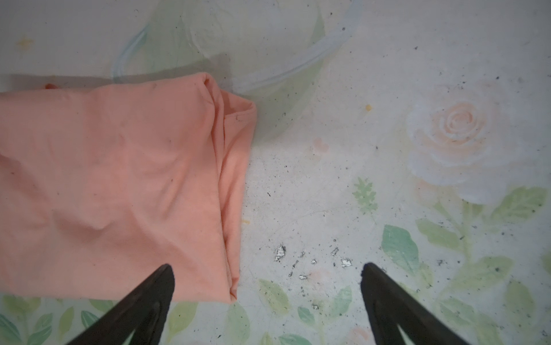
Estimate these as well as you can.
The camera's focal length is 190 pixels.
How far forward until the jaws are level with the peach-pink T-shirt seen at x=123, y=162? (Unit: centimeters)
Roughly 12.2 cm.
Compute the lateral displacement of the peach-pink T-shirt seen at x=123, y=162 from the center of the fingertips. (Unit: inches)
Just about 5.9 in to the left.
